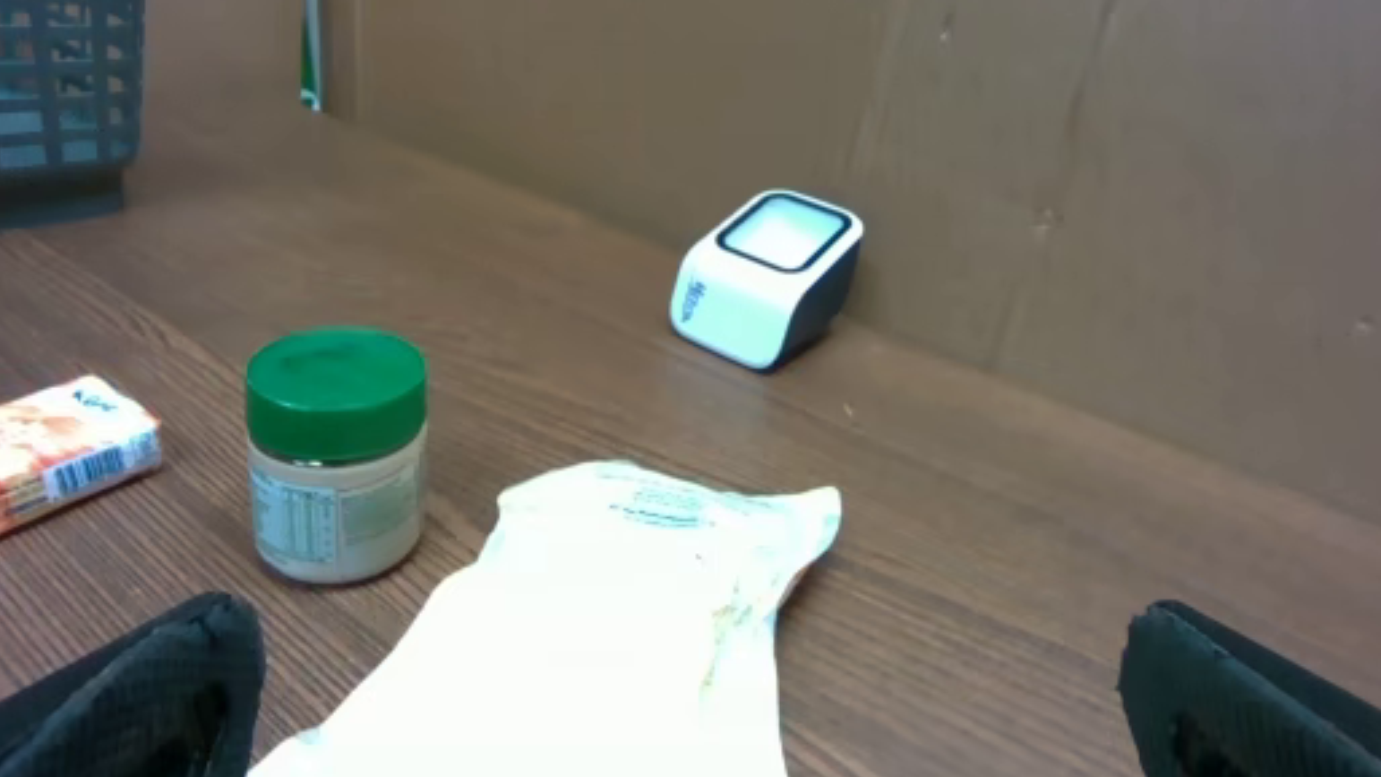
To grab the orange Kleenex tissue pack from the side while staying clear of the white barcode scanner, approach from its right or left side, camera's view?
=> left
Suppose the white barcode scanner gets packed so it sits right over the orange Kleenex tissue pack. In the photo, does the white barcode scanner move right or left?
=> left
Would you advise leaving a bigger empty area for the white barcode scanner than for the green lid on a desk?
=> yes
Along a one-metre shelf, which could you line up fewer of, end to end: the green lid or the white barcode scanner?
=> the white barcode scanner
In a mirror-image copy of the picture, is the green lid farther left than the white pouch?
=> no
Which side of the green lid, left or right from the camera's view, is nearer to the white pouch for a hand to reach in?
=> right
